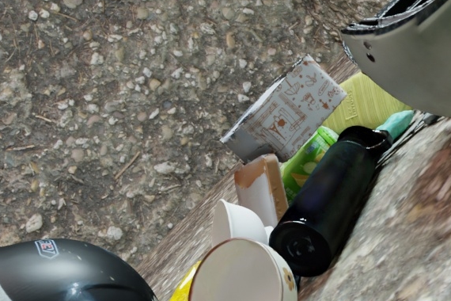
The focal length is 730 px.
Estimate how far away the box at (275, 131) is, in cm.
98.3
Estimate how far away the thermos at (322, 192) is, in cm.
82.6
